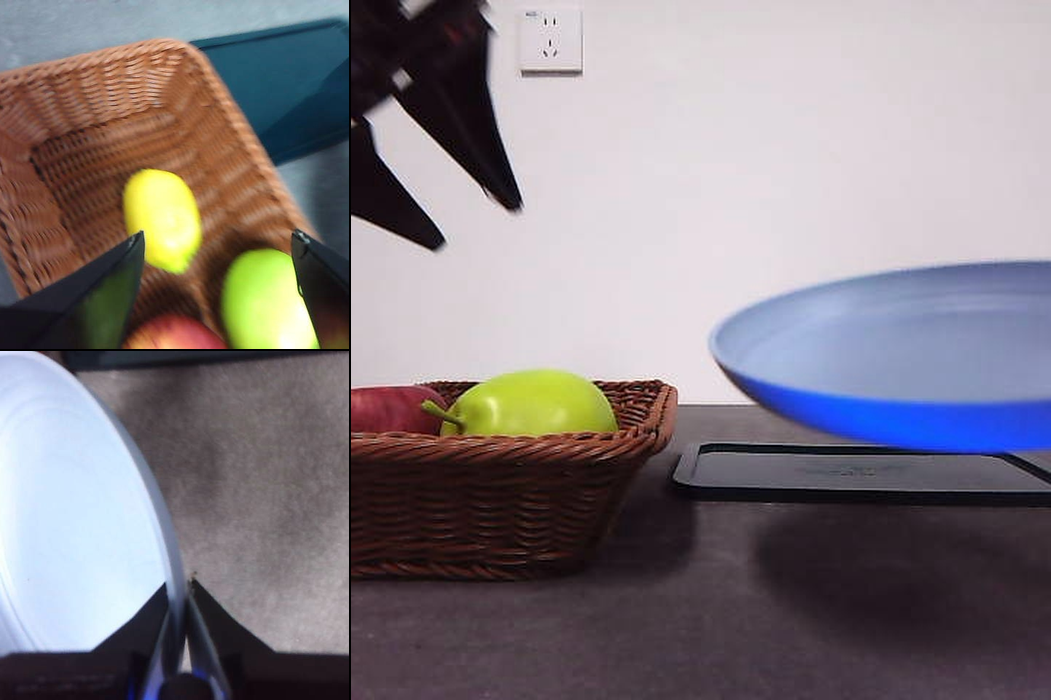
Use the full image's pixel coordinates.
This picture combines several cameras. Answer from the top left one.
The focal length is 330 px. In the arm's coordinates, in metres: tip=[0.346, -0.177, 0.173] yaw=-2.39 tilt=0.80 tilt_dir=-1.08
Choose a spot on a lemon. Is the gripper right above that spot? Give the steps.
Lemon: pixel (162, 218)
Where the gripper would land: (171, 280)
Error right in the picture: about -0.015 m
Error up in the picture: about 0.038 m
Picture right, in the arm's axes = (cos(yaw), sin(yaw)) = (cos(-2.39), sin(-2.39)) = (-0.731, -0.683)
Picture up, in the arm's axes = (-sin(yaw), cos(yaw)) = (0.683, -0.731)
Move = error right * picture right + error up * picture up = -0.015 * (-0.731, -0.683) + 0.038 * (0.683, -0.731) = (0.037, -0.018) m
Goal = tip + move = (0.346, -0.177) + (0.037, -0.018) = (0.383, -0.195) m
Length of the move = sqrt(0.037^2 + (-0.018)^2) = 0.041 m
Lined up (within 0.02 m)? 0.041 >= 0.02, so no
